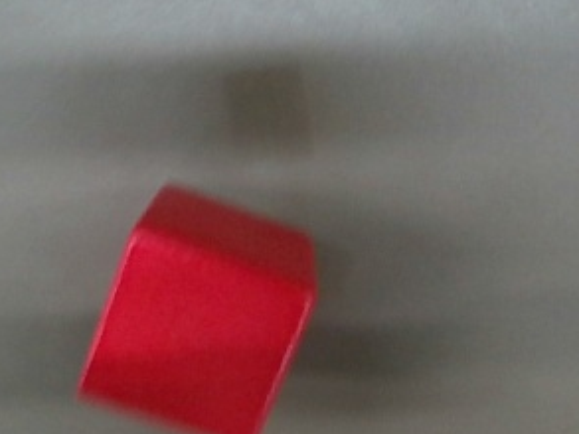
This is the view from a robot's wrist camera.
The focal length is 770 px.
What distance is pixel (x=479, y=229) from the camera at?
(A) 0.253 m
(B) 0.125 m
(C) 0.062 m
A
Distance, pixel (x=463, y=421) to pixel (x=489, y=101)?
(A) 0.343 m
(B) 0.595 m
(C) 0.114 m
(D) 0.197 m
C
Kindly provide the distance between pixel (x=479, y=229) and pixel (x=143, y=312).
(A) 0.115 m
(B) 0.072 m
A
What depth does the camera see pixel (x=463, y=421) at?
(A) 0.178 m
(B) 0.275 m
B
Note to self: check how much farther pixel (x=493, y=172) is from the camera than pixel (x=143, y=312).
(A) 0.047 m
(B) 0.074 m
A
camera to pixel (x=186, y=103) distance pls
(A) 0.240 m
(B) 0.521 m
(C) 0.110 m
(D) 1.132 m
A
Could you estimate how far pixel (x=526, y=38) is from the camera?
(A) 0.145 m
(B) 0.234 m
B
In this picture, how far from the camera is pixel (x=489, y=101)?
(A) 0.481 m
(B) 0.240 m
B
